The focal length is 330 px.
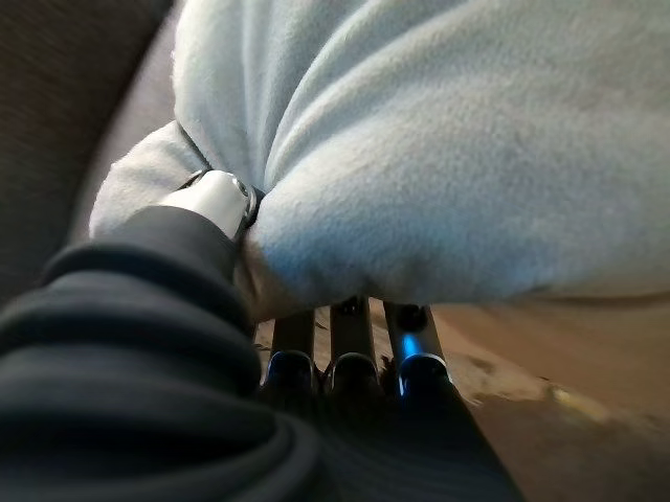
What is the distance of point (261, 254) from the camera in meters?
0.075

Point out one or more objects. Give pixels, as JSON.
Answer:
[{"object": "cloth", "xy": [449, 157]}]

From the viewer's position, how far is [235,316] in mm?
61

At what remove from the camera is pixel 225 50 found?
0.099 meters

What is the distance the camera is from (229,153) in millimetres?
101

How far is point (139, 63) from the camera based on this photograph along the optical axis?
0.442 metres

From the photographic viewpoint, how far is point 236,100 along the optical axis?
0.100 meters
